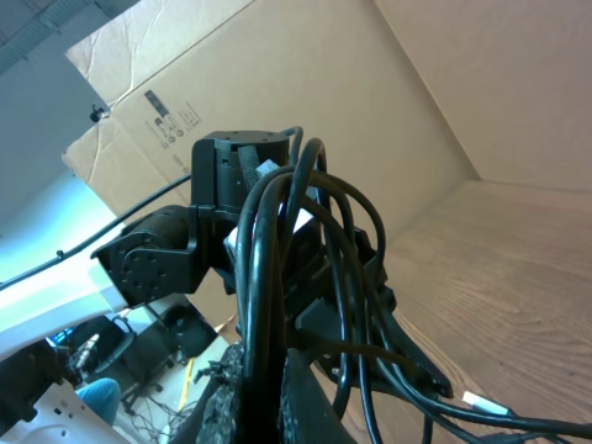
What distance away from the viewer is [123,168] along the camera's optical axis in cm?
90.0

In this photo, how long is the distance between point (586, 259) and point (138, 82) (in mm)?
901

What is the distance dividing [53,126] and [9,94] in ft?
1.321

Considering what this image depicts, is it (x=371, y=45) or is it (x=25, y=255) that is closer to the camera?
(x=371, y=45)

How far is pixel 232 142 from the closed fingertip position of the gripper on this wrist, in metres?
0.203

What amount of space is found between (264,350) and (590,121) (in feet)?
2.337

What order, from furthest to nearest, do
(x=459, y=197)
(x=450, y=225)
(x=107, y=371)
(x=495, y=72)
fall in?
(x=107, y=371)
(x=459, y=197)
(x=450, y=225)
(x=495, y=72)

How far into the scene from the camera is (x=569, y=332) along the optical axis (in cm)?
51.4

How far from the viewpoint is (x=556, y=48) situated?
577 millimetres

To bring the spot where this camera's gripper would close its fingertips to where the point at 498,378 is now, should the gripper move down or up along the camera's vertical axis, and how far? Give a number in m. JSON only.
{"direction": "down", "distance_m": 0.166}

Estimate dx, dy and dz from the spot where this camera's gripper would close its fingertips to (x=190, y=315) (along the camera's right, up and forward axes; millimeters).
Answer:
(-924, -784, 3385)

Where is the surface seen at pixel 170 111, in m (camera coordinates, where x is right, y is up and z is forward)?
(-0.288, 0.253, 0.904)

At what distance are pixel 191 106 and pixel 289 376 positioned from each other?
92.0 centimetres

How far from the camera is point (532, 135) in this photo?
735mm

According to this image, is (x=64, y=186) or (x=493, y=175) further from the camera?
(x=64, y=186)

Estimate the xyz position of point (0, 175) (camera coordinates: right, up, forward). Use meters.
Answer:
(-2.491, 0.390, 3.234)

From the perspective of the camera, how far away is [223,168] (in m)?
0.280

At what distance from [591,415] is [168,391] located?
11.038ft

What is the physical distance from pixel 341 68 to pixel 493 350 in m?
0.691

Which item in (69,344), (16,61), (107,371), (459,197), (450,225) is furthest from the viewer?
(107,371)

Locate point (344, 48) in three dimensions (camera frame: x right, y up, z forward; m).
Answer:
(0.114, 0.410, 0.949)

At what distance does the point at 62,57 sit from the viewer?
3.145 metres

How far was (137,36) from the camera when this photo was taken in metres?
0.865

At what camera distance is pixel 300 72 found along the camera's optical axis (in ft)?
3.095

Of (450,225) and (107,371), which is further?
(107,371)

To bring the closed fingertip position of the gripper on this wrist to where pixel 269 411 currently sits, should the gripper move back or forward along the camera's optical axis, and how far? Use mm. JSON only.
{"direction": "back", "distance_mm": 18}

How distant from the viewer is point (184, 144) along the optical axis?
92.2cm
